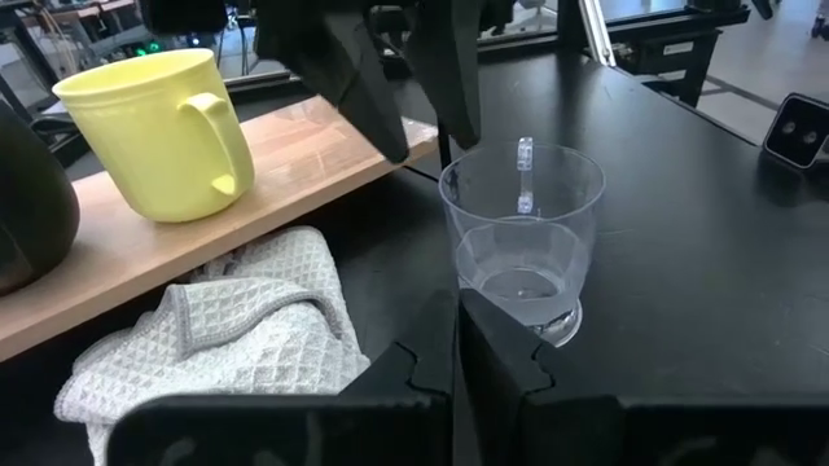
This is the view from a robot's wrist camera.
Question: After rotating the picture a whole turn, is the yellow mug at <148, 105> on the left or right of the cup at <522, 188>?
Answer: Left

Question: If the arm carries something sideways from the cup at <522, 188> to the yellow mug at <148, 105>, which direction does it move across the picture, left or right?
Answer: Left

